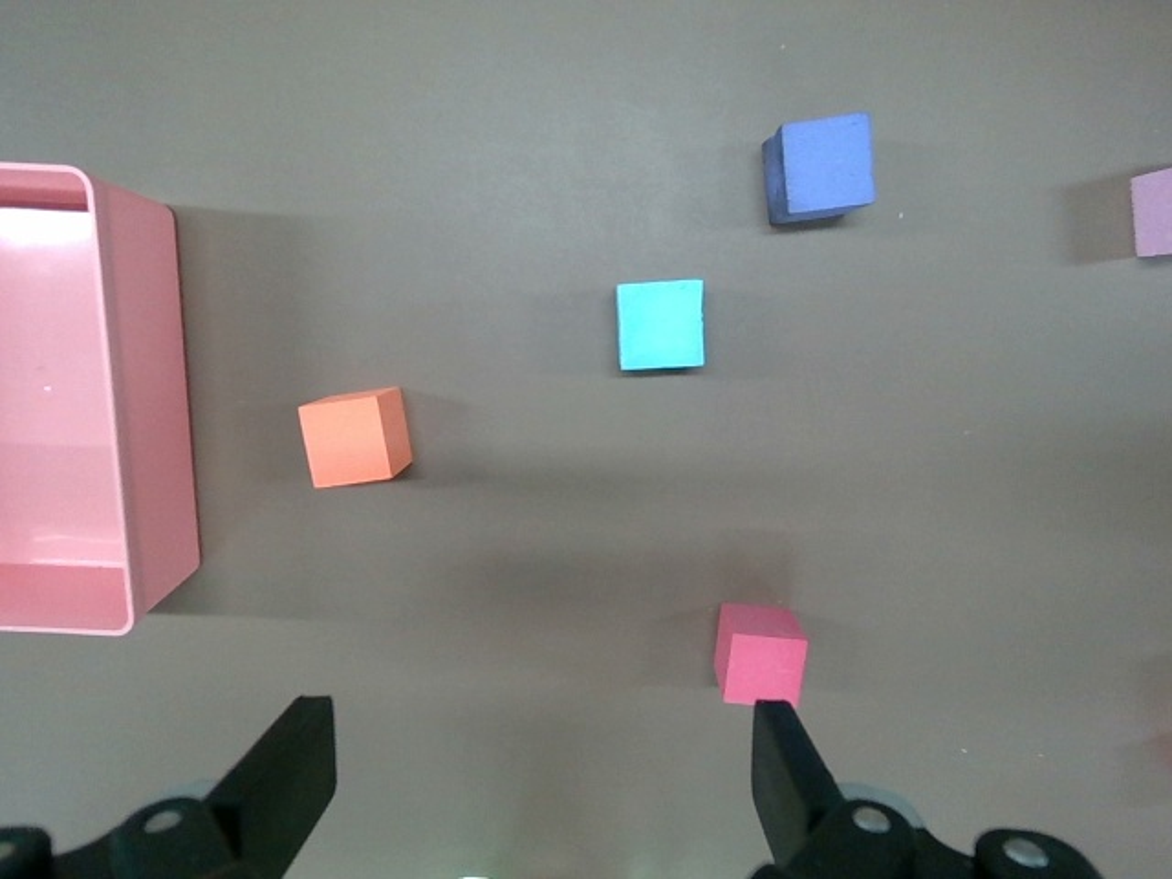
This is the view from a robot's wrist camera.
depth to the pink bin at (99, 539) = 596mm
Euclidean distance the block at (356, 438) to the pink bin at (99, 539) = 270mm
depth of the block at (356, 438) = 518mm
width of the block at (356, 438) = 77mm
